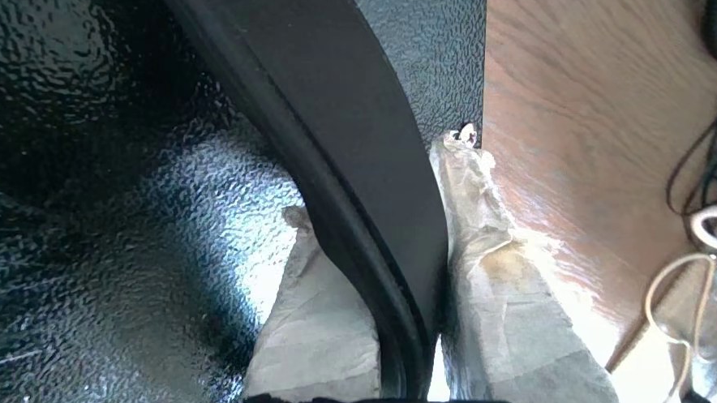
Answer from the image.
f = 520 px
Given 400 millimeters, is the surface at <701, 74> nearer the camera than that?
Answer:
no
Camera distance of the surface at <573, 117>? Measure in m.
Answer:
0.523 meters
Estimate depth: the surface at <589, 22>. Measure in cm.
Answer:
48.8 centimeters
